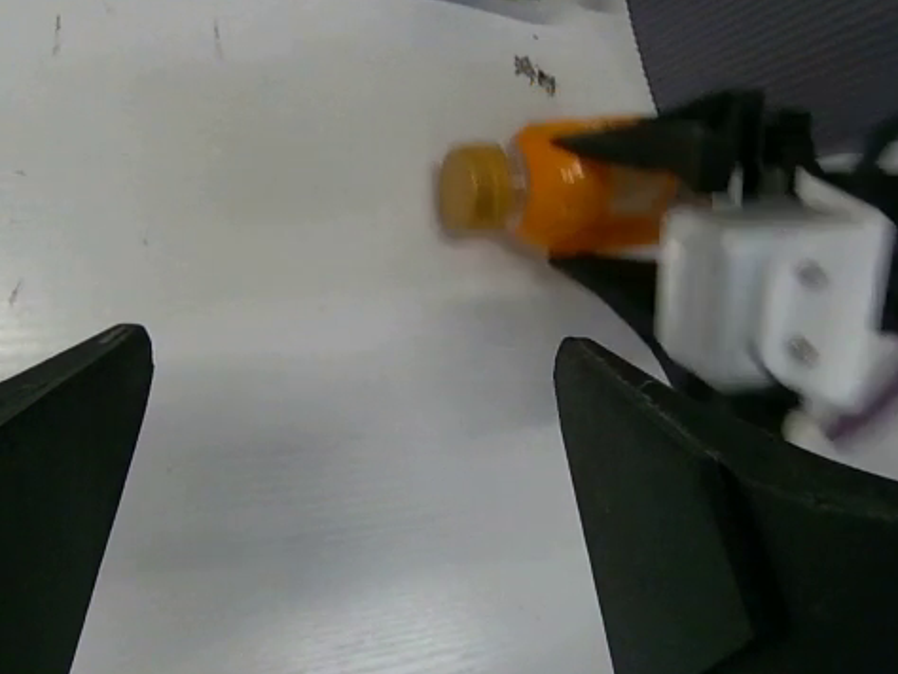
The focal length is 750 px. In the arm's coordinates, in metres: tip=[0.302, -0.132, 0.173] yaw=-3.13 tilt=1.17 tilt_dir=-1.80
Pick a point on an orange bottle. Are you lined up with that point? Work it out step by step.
Orange bottle: at (561, 203)
Going straight down, the gripper lands at: (167, 388)
Gap right in the picture ≈ 0.154 m
Gap up in the picture ≈ 0.082 m
Picture right, in the arm's axes = (cos(yaw), sin(yaw)) = (cos(-3.13), sin(-3.13)) = (-1.000, -0.012)
Picture up, in the arm's axes = (-sin(yaw), cos(yaw)) = (0.012, -1.000)
Move = gap right × picture right + gap up × picture up = 0.154 × (-1.000, -0.012) + 0.082 × (0.012, -1.000) = (-0.153, -0.084) m
Goal = tip + move = (0.302, -0.132) + (-0.153, -0.084) = (0.149, -0.216) m
Distance to move = √((-0.153)² + (-0.084)²) = 0.175 m
Lined up (within 0.02 m)? 0.175 ≥ 0.02, so no
